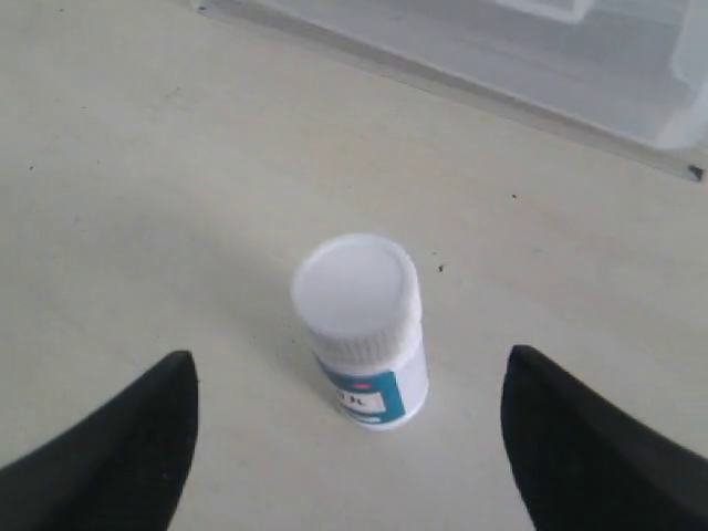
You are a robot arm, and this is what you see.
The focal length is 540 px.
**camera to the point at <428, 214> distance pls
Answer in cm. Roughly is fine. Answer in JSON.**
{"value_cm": 26}

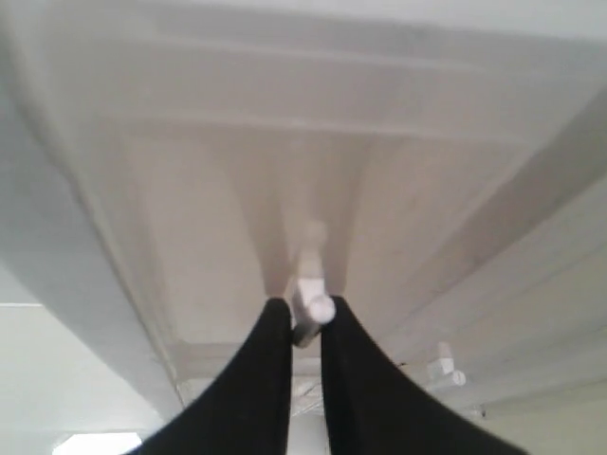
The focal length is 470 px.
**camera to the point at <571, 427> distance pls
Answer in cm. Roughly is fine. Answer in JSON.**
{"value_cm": 27}

